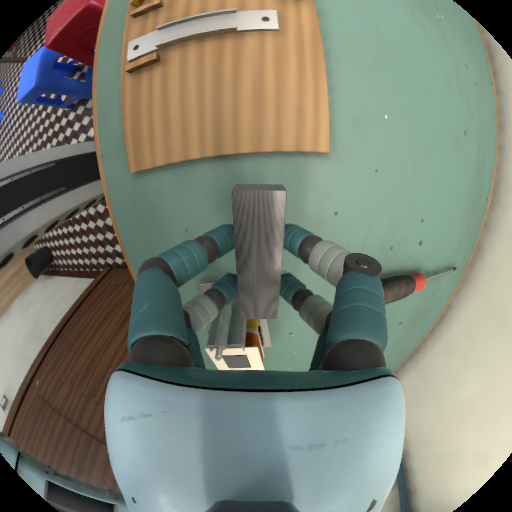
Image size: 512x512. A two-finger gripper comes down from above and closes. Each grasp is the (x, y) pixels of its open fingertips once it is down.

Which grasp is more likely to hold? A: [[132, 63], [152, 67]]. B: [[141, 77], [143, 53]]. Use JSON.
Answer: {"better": "B", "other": "finger_hits_object"}

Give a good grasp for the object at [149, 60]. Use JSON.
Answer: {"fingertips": [[143, 76], [144, 52]]}

